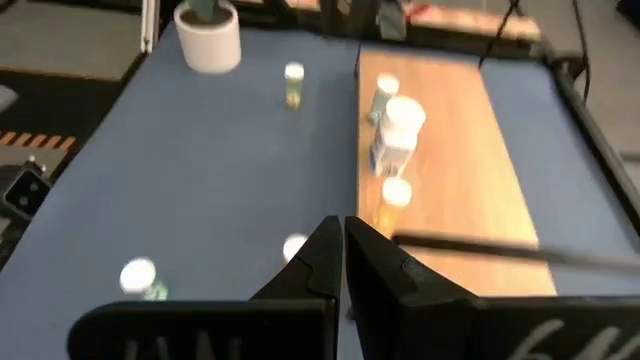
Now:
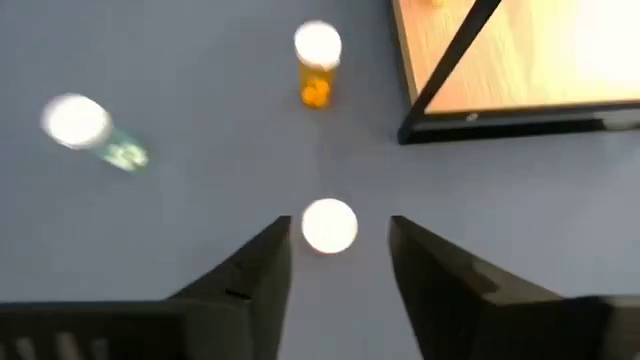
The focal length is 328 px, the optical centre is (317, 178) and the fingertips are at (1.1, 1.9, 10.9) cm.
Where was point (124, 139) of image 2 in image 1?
[158, 284]
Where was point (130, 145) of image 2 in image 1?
[160, 287]
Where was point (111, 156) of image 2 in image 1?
[148, 295]
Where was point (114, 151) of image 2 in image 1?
[150, 291]
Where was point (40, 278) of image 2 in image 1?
out of view
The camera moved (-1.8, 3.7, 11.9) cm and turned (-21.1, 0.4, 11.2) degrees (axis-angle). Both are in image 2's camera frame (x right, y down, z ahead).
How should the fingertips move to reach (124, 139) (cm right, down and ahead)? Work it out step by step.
In image 1: (158, 284)
Lens distortion: small
Without the rotation = (158, 284) rotated by (21.1, -0.4, -11.2) degrees = (176, 188)
Disparity in x = 176 - 124 = 52 px
Pixels from centre = 176 - 317 = -141 px
Depth = (focal length · move right - pixels from centre · move ahead) / disparity = (328 · (-1.8) - (-141) · 11.9) / 52 = (-590.4 - (-1677.9)) / 52 = 1087.5 / 52 = 20.9 cm
Right of the camera = (x - centre x) · depth / focal length = (124 - 317) · 20.9 / 328 = -12.3 cm
Down from the camera = (y - centre y) · depth / focal length = (139 - 178) · 20.9 / 328 = -2.5 cm
From the fingertips = (right, down, depth) - fingertips = (-12.3, -2.5, 20.9) - (1.1, 1.9, 10.9) = (-13.4, -4.4, 10.0) cm
Between the fingers? no
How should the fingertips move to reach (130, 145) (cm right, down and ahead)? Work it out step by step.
In image 1: (160, 287)
Lens distortion: small
Without the rotation = (160, 287) rotated by (21.1, -0.4, -11.2) degrees = (179, 190)
Disparity in x = 179 - 130 = 49 px
Pixels from centre = 179 - 317 = -138 px
Depth = (focal length · move right - pixels from centre · move ahead) / disparity = (328 · (-1.8) - (-138) · 11.9) / 49 = (-590.4 - (-1642.2)) / 49 = 1051.8 / 49 = 21.5 cm
Right of the camera = (x - centre x) · depth / focal length = (130 - 317) · 21.5 / 328 = -12.3 cm
Down from the camera = (y - centre y) · depth / focal length = (145 - 178) · 21.5 / 328 = -2.2 cm
From the fingertips = (right, down, depth) - fingertips = (-12.3, -2.2, 21.5) - (1.1, 1.9, 10.9) = (-13.4, -4.1, 10.6) cm
Between the fingers? no
